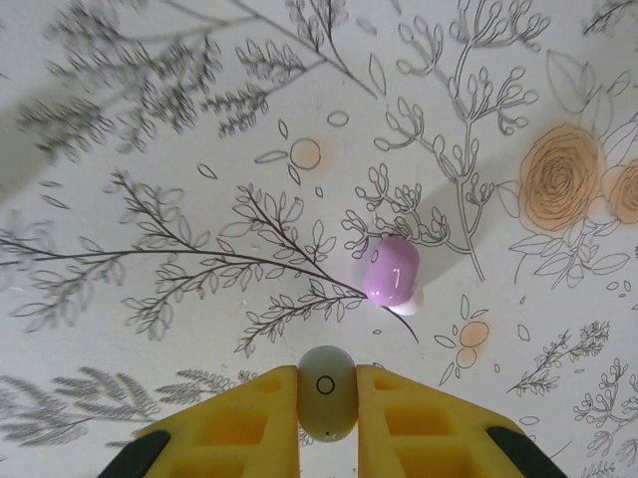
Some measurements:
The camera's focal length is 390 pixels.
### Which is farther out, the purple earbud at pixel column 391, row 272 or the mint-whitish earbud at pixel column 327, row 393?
the purple earbud

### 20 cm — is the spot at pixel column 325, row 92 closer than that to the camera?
yes

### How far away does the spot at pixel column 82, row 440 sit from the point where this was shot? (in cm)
11.2 cm

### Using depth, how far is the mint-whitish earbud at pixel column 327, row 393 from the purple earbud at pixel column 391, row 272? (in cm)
4.3 cm

